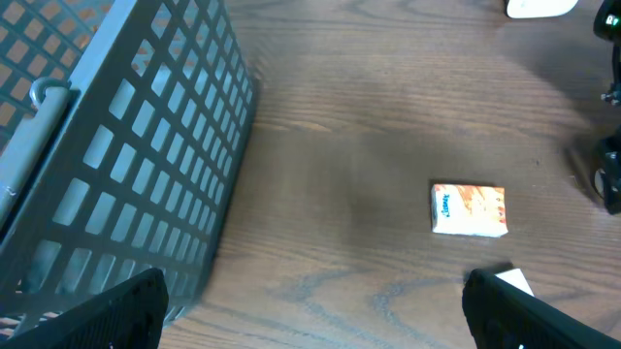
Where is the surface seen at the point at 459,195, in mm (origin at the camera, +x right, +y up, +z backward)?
(160, -22, -344)

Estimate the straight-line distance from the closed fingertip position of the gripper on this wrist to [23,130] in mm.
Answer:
150

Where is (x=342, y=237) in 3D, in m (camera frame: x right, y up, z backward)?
(0.035, -0.074, -0.378)

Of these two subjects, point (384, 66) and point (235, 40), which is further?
point (384, 66)

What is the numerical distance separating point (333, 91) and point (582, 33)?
0.359 m

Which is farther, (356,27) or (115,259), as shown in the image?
(356,27)

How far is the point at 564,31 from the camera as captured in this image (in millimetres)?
446

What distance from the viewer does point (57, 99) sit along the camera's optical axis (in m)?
0.150

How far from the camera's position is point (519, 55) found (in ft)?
1.449

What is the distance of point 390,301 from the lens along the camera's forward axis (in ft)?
1.119

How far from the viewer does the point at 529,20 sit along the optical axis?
46.3 centimetres

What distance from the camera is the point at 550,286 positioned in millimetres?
322

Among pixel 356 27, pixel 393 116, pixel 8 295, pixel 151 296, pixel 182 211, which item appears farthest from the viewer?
pixel 356 27

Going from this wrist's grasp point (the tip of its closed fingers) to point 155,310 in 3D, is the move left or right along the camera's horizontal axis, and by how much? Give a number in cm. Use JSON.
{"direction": "left", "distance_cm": 4.7}

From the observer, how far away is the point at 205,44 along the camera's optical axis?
0.293 meters

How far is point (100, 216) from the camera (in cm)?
19.8

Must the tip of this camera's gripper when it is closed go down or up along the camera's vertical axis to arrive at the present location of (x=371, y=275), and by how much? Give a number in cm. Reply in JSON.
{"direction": "down", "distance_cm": 8.0}

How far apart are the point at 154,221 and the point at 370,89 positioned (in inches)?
13.26

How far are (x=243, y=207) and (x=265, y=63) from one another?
247 mm

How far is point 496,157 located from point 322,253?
244 millimetres

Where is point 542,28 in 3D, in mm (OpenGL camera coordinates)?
(334, 213, -454)

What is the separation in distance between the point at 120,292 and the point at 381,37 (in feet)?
1.677

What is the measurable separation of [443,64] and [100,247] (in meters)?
0.464

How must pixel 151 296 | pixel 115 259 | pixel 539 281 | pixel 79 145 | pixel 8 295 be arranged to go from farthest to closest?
1. pixel 539 281
2. pixel 115 259
3. pixel 79 145
4. pixel 8 295
5. pixel 151 296

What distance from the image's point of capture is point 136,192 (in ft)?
0.744

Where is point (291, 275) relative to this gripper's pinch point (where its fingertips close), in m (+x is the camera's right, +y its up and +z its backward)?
(-0.024, -0.085, -0.275)
